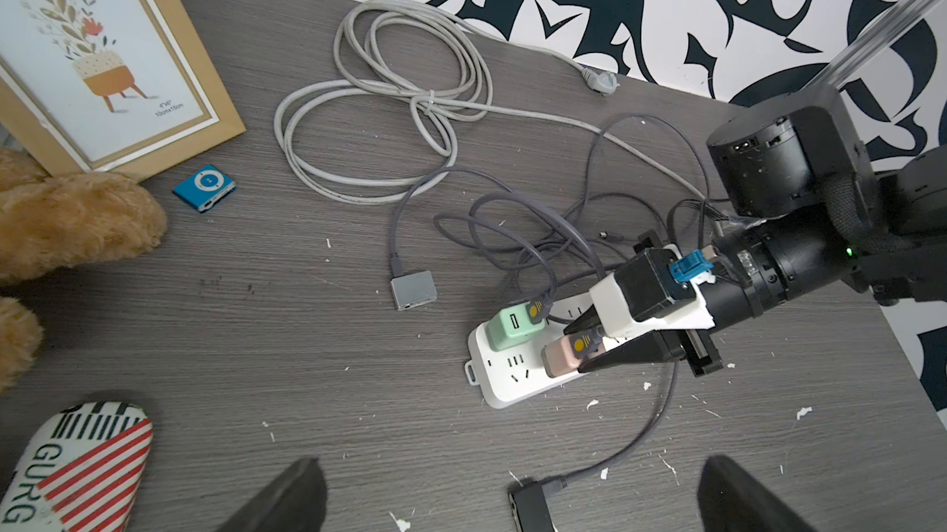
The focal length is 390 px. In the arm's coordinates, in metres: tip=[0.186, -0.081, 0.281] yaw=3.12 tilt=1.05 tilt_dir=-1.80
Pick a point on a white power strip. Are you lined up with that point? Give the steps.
White power strip: pixel (508, 372)
Where the gripper would land if it went straight down: (396, 506)
Offset right in the image ≈ 0.082 m
Offset up in the image ≈ 0.098 m
Image right, in the arm's axes = (cos(yaw), sin(yaw)) = (cos(3.12), sin(3.12)) = (-1.000, 0.022)
Image up, in the arm's axes = (-sin(yaw), cos(yaw)) = (-0.022, -1.000)
Move = offset right × image right + offset up × image up = 0.082 × (-1.000, 0.022) + 0.098 × (-0.022, -1.000) = (-0.084, -0.096) m
Target = tip + move = (0.186, -0.081) + (-0.084, -0.096) = (0.102, -0.177) m
Distance to move = √((-0.084)² + (-0.096)²) = 0.128 m
Lined up (within 0.02 m)? 0.128 ≥ 0.02, so no
